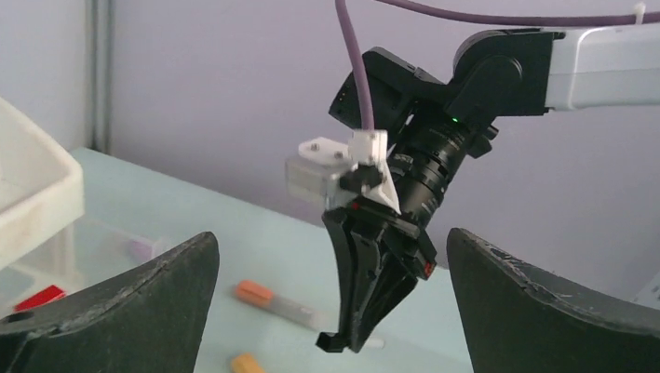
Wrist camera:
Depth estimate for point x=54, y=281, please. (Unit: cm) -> 27.0
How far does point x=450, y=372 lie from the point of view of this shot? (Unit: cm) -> 48.6
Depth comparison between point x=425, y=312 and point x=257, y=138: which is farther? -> point x=257, y=138
